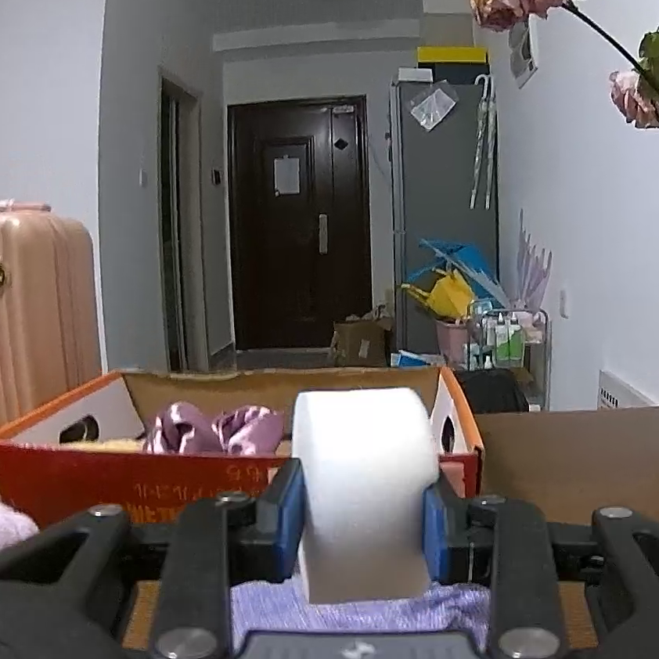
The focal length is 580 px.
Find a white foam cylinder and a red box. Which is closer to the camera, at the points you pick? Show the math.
White foam cylinder: pixel (364, 487), depth: about 11.9 cm
Red box: pixel (63, 480), depth: about 33.1 cm
Comparison: 11.9 < 33.1
Closer: white foam cylinder
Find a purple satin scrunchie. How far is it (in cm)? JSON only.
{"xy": [211, 429], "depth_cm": 34.2}
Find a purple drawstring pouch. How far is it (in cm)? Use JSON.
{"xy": [360, 617], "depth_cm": 21.8}
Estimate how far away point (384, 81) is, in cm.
451.1
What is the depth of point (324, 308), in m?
4.868
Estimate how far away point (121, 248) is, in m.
2.883
